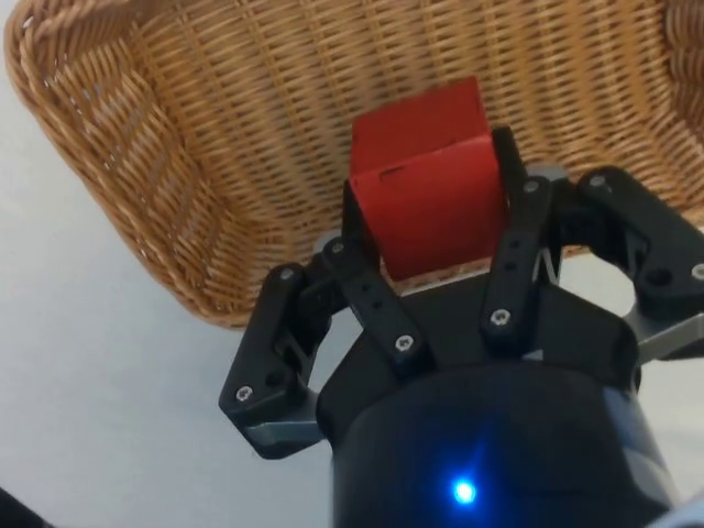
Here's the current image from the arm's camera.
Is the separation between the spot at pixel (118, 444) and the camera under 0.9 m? yes
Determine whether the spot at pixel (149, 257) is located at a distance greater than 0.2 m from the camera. yes
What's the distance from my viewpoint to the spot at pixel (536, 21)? 0.314 m
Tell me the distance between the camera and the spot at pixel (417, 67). 0.328 m
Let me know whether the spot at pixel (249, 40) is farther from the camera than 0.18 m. yes
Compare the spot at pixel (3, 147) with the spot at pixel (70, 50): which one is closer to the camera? the spot at pixel (70, 50)
